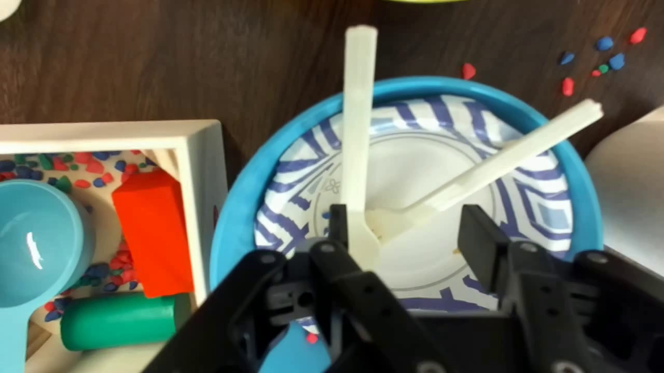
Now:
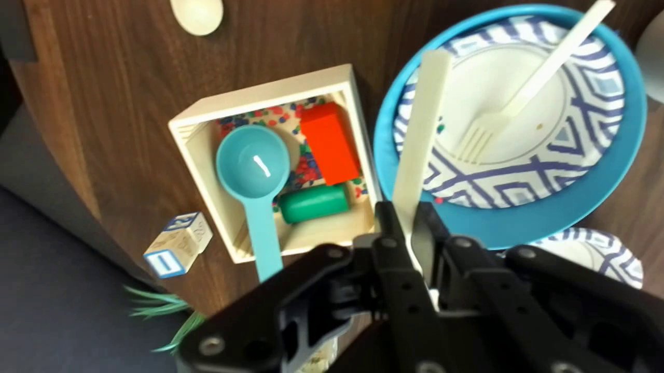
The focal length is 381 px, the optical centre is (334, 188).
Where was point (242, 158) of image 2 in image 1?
[8, 231]
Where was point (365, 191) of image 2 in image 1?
hidden
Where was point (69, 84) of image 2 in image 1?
out of view
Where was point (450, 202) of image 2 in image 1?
hidden
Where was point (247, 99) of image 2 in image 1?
[15, 135]
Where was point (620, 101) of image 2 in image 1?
[567, 242]
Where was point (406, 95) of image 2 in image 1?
[279, 177]
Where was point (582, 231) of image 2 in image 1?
out of view
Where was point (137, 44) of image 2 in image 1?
out of view
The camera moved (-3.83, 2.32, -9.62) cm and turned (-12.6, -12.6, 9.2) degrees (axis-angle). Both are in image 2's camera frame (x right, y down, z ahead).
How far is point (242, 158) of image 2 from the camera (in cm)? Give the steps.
In image 1: (8, 231)
Lens distortion: small
With the camera's turn undone = (8, 231) rotated by (12.6, 12.6, -9.2) degrees = (137, 185)
Disparity in x = 137 − 242 = -105 px
Pixels from centre = 137 − 334 = -197 px
Depth = (focal length × move right − pixels from centre × move ahead) / disparity = (381 × (-3.83) − (-197) × (-9.62)) / (-105) = (-1459.23 − 1895.14) / (-105) = -3354.37 / (-105) = 31.9 cm
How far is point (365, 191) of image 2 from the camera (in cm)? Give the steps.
In image 1: hidden, so can't triangulate
Depth ≈ 34.5 cm
